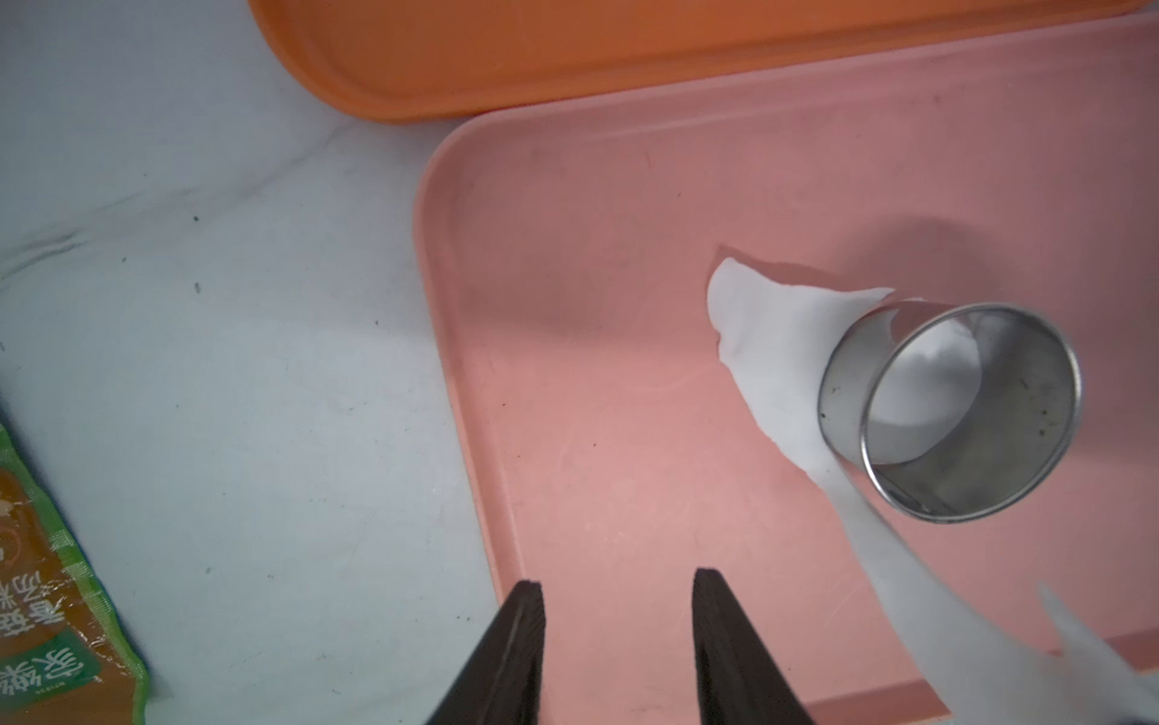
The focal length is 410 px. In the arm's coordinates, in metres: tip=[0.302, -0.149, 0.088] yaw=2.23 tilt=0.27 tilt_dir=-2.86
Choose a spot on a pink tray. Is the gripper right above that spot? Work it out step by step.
Pink tray: pixel (948, 172)
Going straight down, the gripper lands at: (570, 454)
Error right in the image ≈ 0.138 m
Error up in the image ≈ 0.100 m
Image right, in the arm's axes = (cos(yaw), sin(yaw)) = (cos(2.23), sin(2.23)) = (-0.612, 0.790)
Image up, in the arm's axes = (-sin(yaw), cos(yaw)) = (-0.790, -0.612)
Move = error right * image right + error up * image up = 0.138 * (-0.612, 0.790) + 0.100 * (-0.790, -0.612) = (-0.163, 0.048) m
Target = tip + move = (0.302, -0.149) + (-0.163, 0.048) = (0.139, -0.101) m
Length of the move = sqrt((-0.163)^2 + 0.048^2) = 0.170 m
Lined up (within 0.02 m)? 0.170 >= 0.02, so no
